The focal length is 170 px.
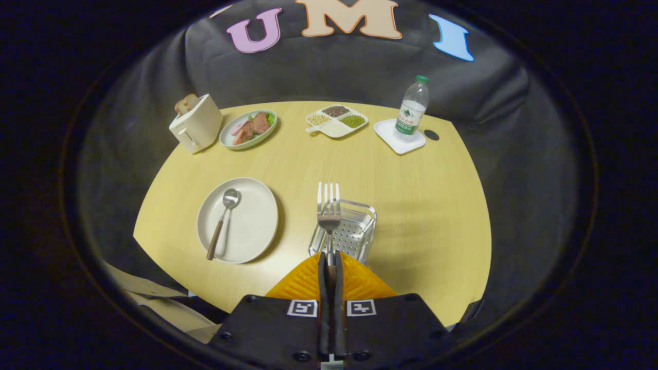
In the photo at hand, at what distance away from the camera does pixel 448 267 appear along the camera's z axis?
264 mm

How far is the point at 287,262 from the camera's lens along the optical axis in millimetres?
290

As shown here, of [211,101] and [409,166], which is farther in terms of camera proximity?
[211,101]

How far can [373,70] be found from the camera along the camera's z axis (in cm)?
46.2

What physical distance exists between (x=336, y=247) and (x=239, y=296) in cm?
24.8

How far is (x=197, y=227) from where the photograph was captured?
28.0cm

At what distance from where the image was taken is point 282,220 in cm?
33.7

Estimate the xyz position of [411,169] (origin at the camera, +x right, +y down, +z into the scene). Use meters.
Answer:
(0.199, -0.064, 0.392)

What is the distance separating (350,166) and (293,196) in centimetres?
15.9

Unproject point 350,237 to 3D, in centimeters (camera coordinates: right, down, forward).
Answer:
(3.3, 9.7, 30.5)

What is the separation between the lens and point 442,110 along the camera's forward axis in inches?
20.65

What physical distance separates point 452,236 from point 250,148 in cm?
60.9

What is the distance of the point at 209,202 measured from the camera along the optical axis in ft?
1.078

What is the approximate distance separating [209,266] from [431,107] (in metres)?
0.955

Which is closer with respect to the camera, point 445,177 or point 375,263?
point 375,263

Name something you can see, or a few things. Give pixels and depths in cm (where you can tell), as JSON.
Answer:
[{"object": "spoon", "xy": [222, 218], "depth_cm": 30.3}, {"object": "toaster", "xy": [197, 123]}, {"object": "wire cutlery holder", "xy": [354, 231]}, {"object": "plate", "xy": [254, 221], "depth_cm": 32.6}]

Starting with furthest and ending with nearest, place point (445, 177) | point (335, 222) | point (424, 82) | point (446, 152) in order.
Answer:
point (446, 152)
point (445, 177)
point (424, 82)
point (335, 222)

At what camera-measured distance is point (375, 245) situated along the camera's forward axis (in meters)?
0.304
